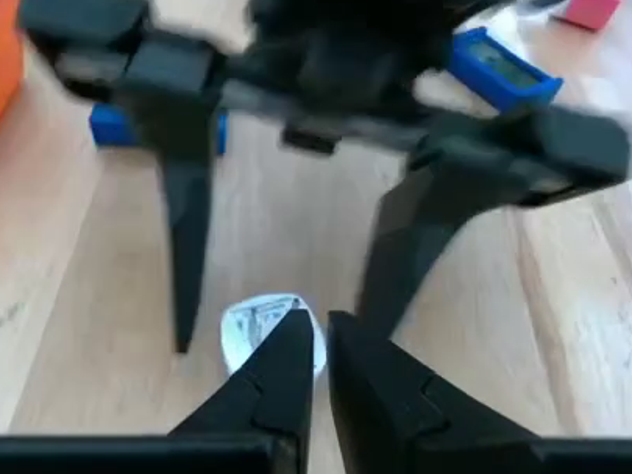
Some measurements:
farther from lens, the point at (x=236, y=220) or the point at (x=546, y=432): The point at (x=236, y=220)
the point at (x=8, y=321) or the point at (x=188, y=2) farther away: The point at (x=188, y=2)
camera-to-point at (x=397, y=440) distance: 6.6 centimetres
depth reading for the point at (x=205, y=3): 31.6 centimetres
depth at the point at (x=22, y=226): 19.6 centimetres
